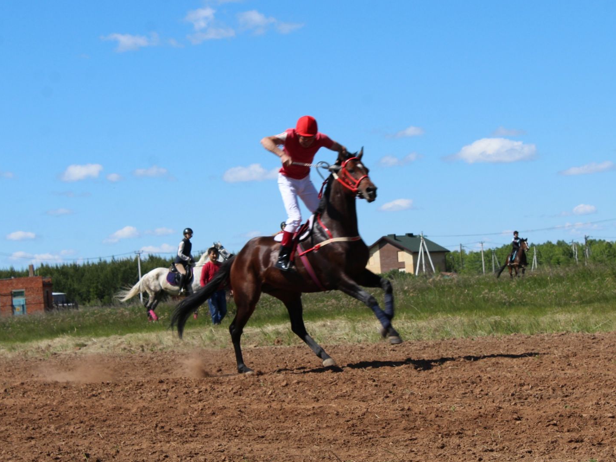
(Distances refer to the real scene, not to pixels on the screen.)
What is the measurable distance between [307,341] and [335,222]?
1856 millimetres

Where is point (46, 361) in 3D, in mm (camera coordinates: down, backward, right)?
(2291, -14354, -4587)

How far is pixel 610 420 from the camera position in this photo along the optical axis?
20.5 ft

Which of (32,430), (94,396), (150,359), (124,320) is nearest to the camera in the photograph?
(32,430)

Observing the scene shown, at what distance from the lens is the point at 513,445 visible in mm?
5790

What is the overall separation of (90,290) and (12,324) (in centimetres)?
4143

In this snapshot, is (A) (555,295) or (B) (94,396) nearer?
(B) (94,396)

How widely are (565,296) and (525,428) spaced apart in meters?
13.4

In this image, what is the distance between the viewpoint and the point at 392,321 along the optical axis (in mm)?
16610

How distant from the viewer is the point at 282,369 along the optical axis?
34.9 ft

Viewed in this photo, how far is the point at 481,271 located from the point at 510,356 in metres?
51.4

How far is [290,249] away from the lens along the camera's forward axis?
32.4 ft

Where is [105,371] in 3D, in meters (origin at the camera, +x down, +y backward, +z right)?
(2.09, -12.19, -3.01)

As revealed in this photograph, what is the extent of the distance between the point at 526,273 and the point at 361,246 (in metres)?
19.0

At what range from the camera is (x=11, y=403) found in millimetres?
8856

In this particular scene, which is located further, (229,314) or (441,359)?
(229,314)

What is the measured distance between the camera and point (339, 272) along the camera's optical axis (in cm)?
938

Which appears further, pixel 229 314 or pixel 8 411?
pixel 229 314

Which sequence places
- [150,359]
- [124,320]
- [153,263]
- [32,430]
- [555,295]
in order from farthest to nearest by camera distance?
[153,263]
[124,320]
[555,295]
[150,359]
[32,430]

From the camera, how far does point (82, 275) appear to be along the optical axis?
6832 centimetres

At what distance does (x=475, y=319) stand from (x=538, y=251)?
55.2 meters

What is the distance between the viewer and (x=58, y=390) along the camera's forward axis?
9.72 m

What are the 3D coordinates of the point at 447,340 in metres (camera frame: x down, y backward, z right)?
(1.68, -12.42, 2.14)
